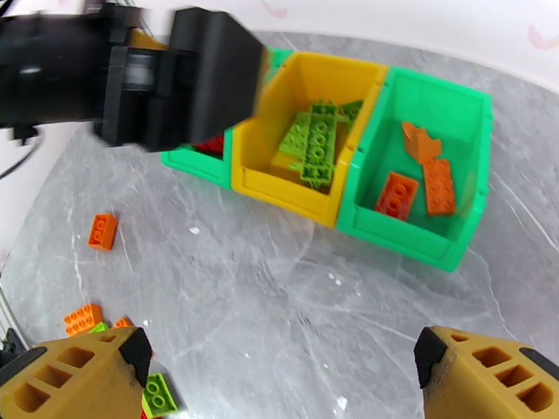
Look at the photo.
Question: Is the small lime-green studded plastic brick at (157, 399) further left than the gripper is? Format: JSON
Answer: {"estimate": true}

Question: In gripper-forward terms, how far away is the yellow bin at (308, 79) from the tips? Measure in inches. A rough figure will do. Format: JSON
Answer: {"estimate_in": 14}

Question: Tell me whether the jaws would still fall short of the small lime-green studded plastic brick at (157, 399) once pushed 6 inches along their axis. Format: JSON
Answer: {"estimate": false}

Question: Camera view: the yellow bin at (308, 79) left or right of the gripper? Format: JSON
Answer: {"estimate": "right"}

